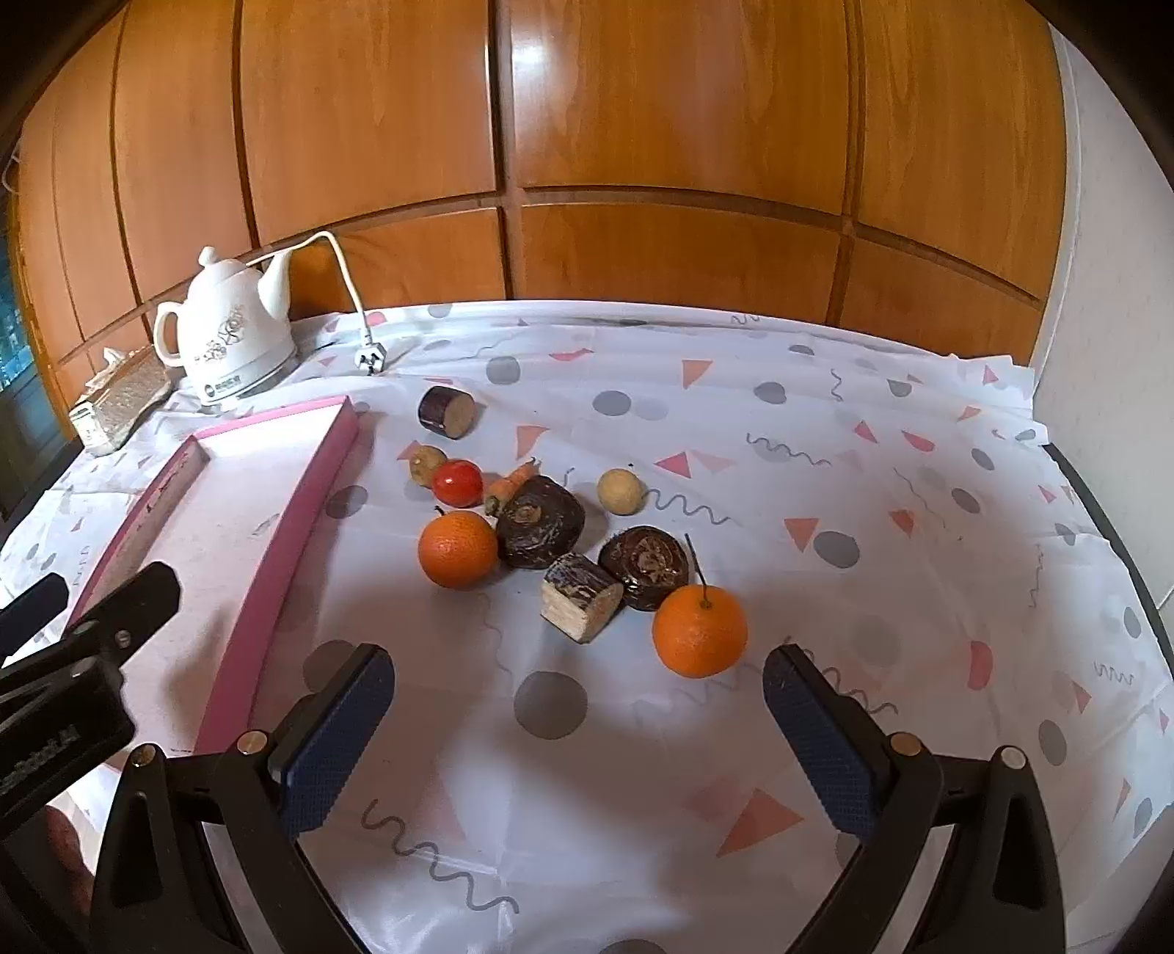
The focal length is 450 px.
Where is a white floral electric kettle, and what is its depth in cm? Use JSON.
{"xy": [234, 336], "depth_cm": 36.3}
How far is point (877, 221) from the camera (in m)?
0.34
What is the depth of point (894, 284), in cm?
39.0
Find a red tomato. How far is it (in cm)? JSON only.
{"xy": [458, 478], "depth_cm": 25.6}
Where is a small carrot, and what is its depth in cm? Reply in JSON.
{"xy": [503, 488], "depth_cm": 24.9}
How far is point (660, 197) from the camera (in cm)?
39.0
